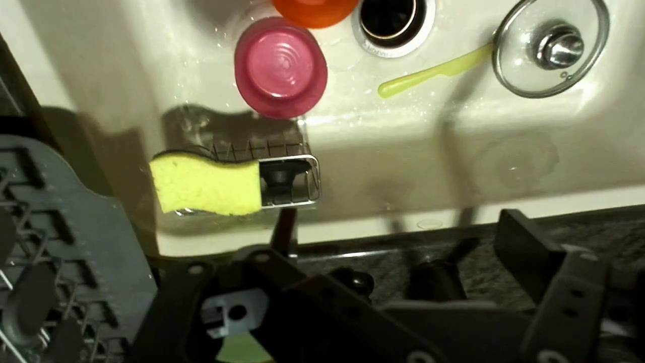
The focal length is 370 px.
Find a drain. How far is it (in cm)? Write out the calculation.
Pixel: (425, 29)
Endpoints: (353, 29), (431, 29)
Apparent size = 431 - 353 = 78 px
Real size ~ 10.4 cm
Distance from the camera = focal length * real size / apparent size = 370 * 10.4 / 78 = 49.3 cm
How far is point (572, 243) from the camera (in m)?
0.44
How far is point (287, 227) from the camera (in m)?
0.14
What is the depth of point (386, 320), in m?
0.08
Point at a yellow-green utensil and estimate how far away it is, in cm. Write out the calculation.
Pixel: (428, 75)
Endpoints: (378, 94), (491, 51)
Apparent size = sqrt((491 - 378)**2 + (94 - 51)**2) = 121 px
Real size ~ 16.6 cm
Distance from the camera = focal length * real size / apparent size = 370 * 16.6 / 121 = 50.8 cm
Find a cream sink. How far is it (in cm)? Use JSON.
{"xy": [362, 231], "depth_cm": 43.8}
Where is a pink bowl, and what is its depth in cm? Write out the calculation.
Pixel: (281, 67)
Endpoints: (235, 68), (327, 68)
Apparent size = 327 - 235 = 92 px
Real size ~ 11.7 cm
Distance from the camera = focal length * real size / apparent size = 370 * 11.7 / 92 = 47.1 cm
